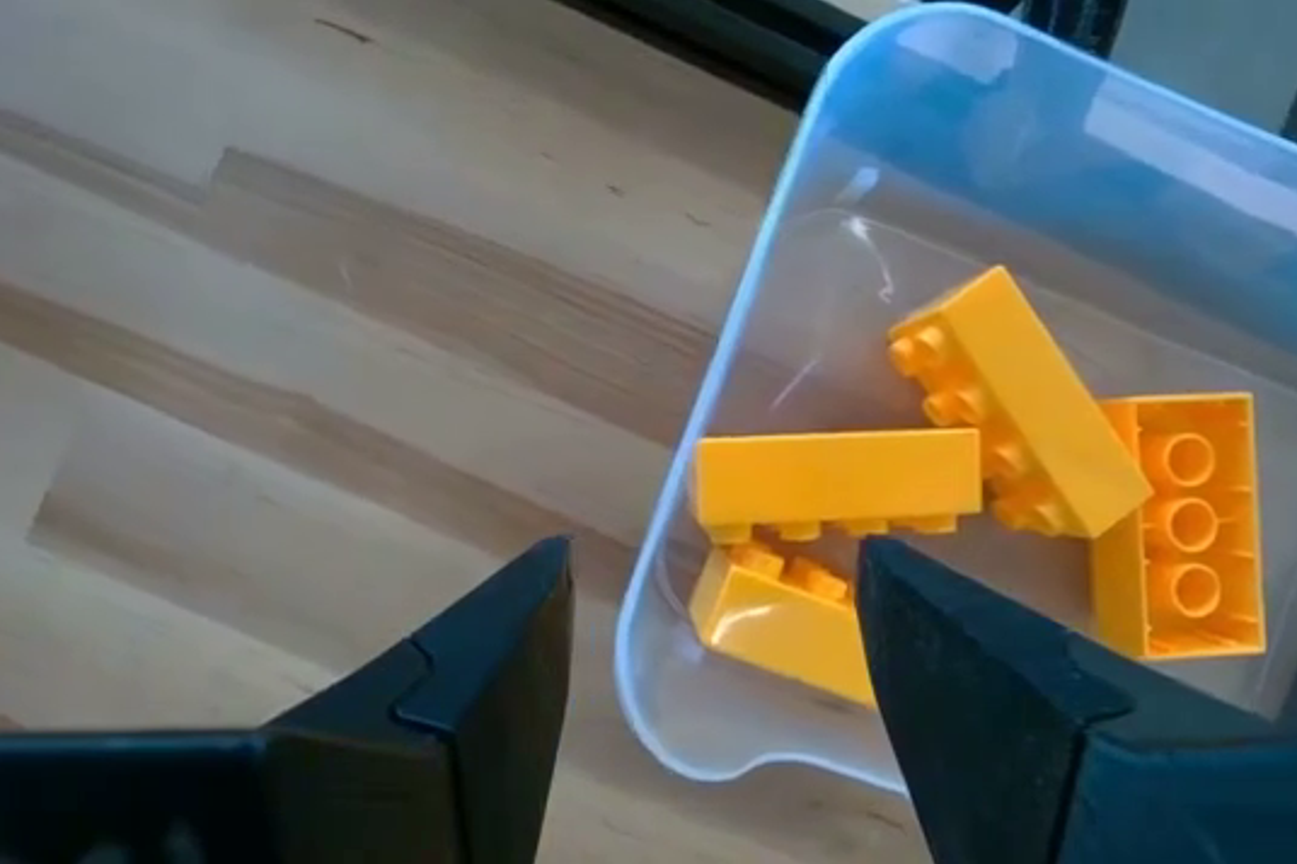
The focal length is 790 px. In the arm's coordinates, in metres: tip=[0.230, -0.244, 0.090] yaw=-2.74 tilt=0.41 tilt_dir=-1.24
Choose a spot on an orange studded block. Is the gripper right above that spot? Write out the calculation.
Orange studded block: pixel (770, 611)
Spot straight below the gripper: (676, 525)
Offset right in the picture ≈ 0.020 m
Offset up in the picture ≈ -0.017 m
Picture right, in the arm's axes = (cos(yaw), sin(yaw)) = (cos(-2.74), sin(-2.74)) = (-0.920, -0.391)
Picture up, in the arm's axes = (-sin(yaw), cos(yaw)) = (0.391, -0.920)
Move = offset right * picture right + offset up * picture up = 0.020 * (-0.920, -0.391) + (-0.017) * (0.391, -0.920) = (-0.025, 0.008) m
Goal = tip + move = (0.230, -0.244) + (-0.025, 0.008) = (0.205, -0.236) m
Distance to move = sqrt((-0.025)^2 + 0.008^2) = 0.026 m
Lined up (within 0.02 m)? 0.026 >= 0.02, so no
